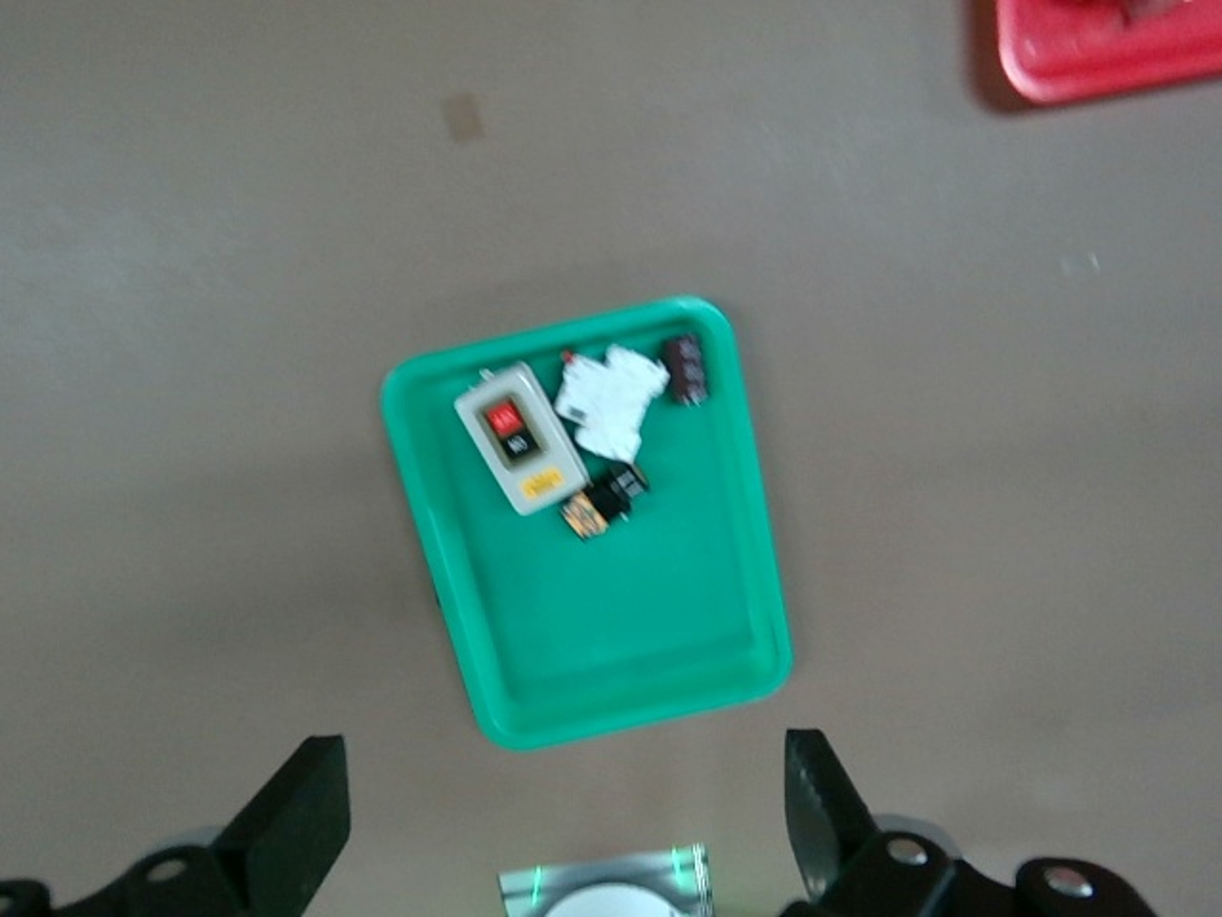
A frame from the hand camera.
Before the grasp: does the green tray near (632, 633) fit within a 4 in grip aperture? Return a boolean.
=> False
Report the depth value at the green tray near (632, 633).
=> Approximately 62.1 cm.
